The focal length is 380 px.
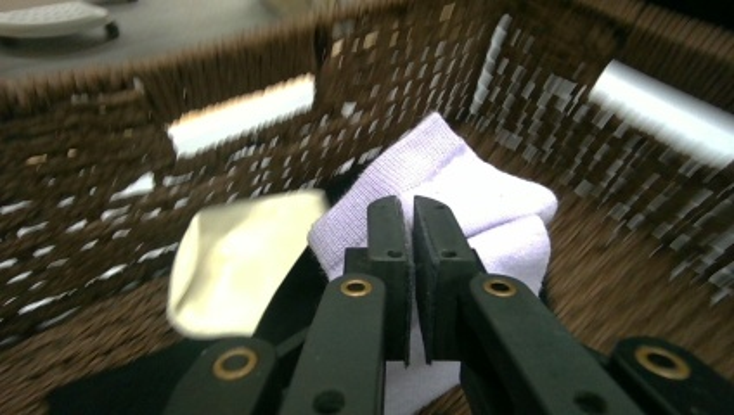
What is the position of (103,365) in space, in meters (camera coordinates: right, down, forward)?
(-0.120, 0.072, 0.168)

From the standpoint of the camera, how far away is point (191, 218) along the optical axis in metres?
0.192

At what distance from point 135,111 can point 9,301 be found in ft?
0.340

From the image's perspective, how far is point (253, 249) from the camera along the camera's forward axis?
0.198 m

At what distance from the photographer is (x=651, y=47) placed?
7.82 inches

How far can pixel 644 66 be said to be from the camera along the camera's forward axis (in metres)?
0.204

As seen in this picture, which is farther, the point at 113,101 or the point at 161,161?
the point at 161,161

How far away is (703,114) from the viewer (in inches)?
7.62

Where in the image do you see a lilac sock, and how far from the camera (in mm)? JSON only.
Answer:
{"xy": [468, 184], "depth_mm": 130}

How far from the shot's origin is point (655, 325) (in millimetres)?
206

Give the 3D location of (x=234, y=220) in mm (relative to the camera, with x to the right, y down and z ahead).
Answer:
(-72, 7, 203)

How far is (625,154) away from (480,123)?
10.7 cm

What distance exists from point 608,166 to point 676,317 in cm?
9.5

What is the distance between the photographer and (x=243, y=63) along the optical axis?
16.6cm

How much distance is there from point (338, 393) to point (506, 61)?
27.2cm

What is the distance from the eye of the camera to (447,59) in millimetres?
252

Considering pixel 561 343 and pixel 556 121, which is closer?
pixel 561 343

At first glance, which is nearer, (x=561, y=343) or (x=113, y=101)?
(x=561, y=343)
